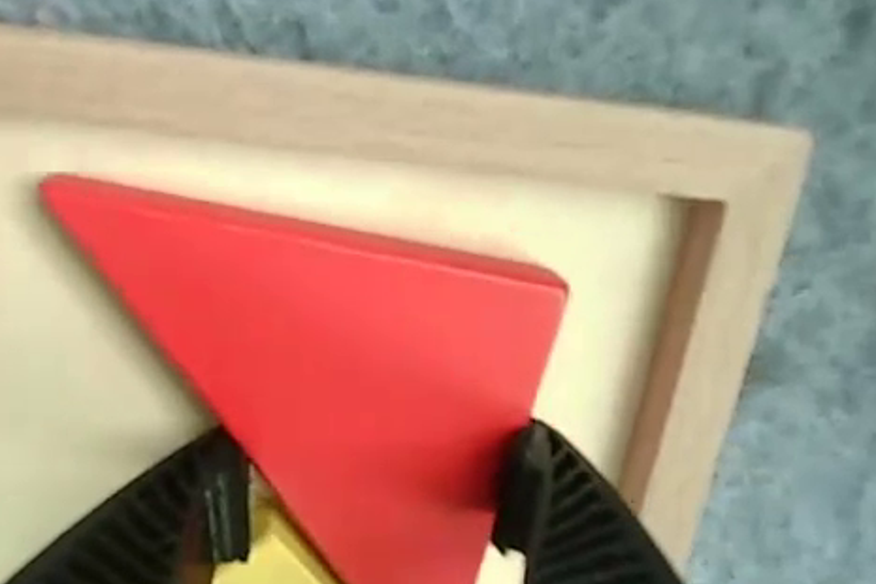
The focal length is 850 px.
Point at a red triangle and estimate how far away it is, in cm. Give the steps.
Pixel: (328, 338)
Edge pixels: (236, 439), (471, 253)
Size in pixels = sqrt((471 - 236)^2 + (439 - 253)^2) = 300 px
Actual size ≈ 4.0 cm
Distance = focal length * actual size / size in pixels = 850 * 4.0 / 300 = 11.3 cm
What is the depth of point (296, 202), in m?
0.113
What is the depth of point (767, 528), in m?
0.136
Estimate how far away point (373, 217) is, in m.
0.114
